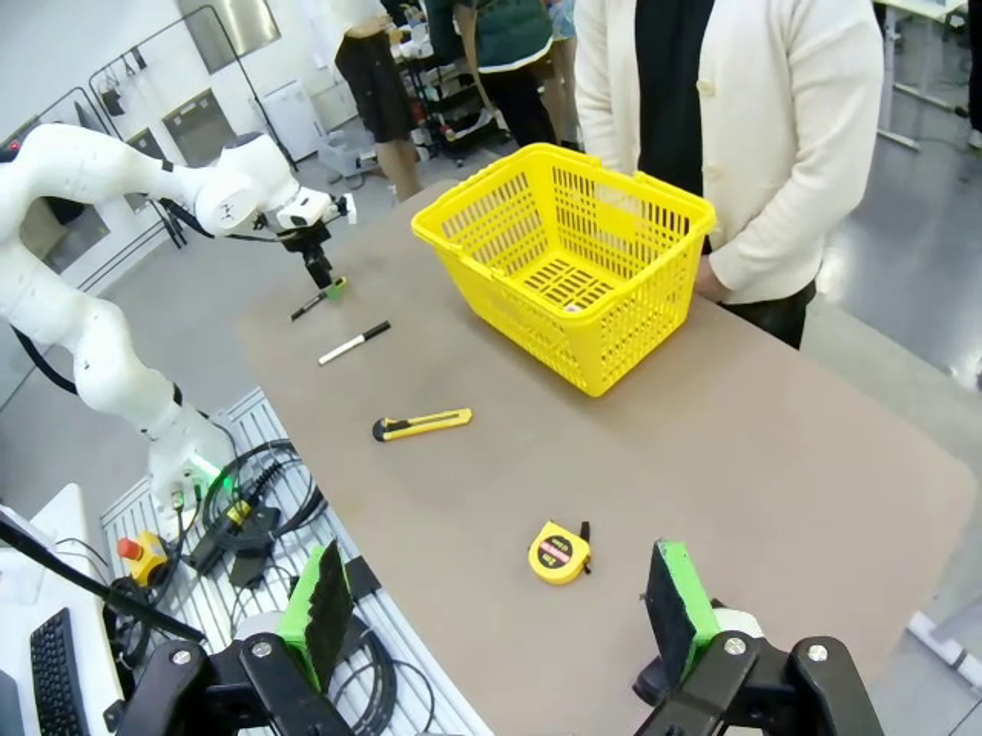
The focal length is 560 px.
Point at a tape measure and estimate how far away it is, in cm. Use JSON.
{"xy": [556, 554], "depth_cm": 57.3}
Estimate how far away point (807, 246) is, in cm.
66.4
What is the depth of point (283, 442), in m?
1.007
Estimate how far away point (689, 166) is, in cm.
73.4
